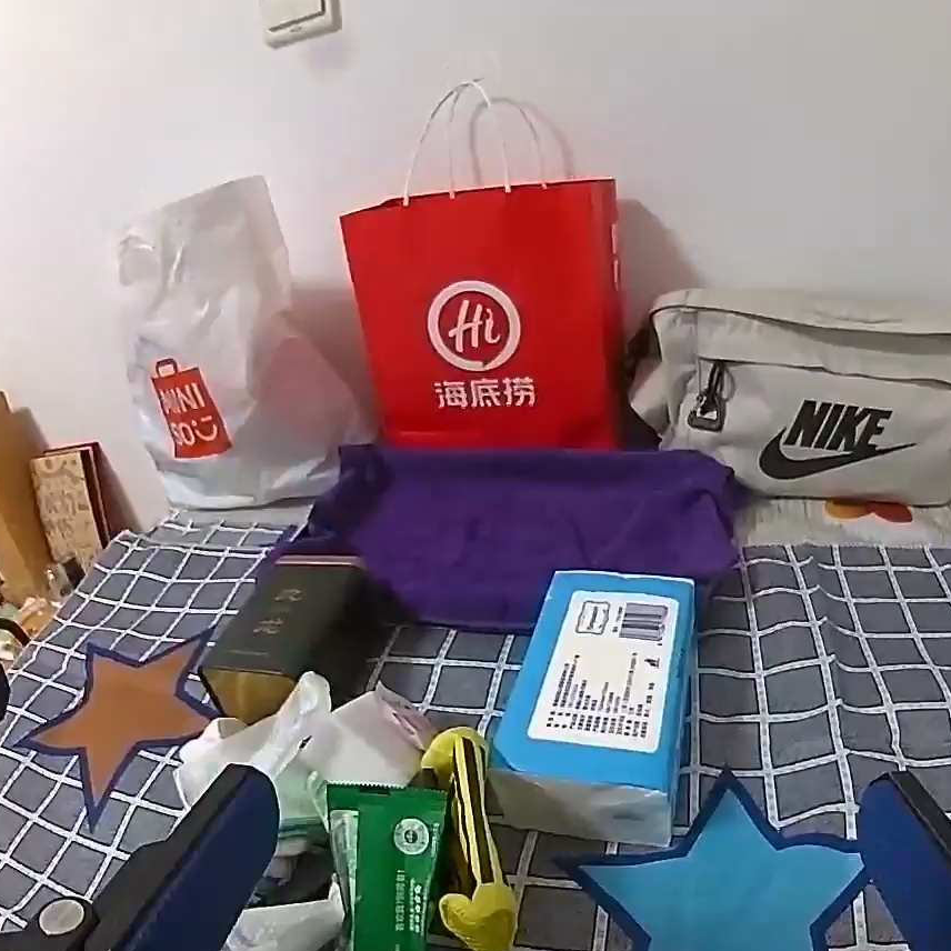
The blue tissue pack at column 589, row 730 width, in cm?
Approximately 9.0 cm.
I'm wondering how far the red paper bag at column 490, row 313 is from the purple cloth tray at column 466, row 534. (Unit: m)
Looks like 0.193 m.
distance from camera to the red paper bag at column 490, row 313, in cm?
55.9 cm or so.
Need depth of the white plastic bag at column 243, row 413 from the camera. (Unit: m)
Roughly 0.557 m from the viewpoint.
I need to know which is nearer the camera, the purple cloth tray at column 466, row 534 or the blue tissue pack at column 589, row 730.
Closer: the blue tissue pack
